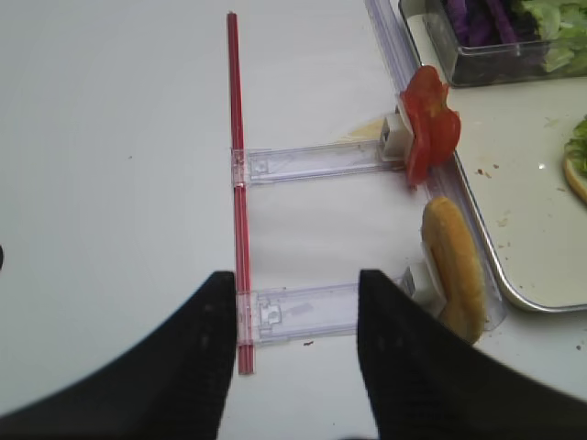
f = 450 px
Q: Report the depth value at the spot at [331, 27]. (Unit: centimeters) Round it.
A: 46 cm
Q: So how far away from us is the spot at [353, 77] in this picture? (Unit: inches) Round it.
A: 17 in
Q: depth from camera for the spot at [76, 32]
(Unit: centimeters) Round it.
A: 46 cm
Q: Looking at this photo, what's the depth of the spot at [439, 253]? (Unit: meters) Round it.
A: 0.25 m
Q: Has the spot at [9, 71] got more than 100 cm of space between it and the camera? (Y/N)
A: N
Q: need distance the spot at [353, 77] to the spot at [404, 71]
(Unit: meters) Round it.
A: 0.05 m
